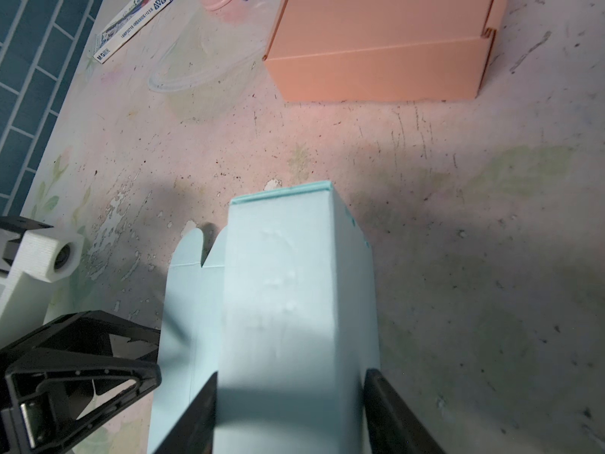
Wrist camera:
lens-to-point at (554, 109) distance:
6.0 in
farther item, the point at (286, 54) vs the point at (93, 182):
The point at (93, 182)
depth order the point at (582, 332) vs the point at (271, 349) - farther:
The point at (582, 332)
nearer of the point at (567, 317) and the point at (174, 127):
The point at (567, 317)
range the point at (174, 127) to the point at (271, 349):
12.5 in
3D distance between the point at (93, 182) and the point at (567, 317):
20.4 in
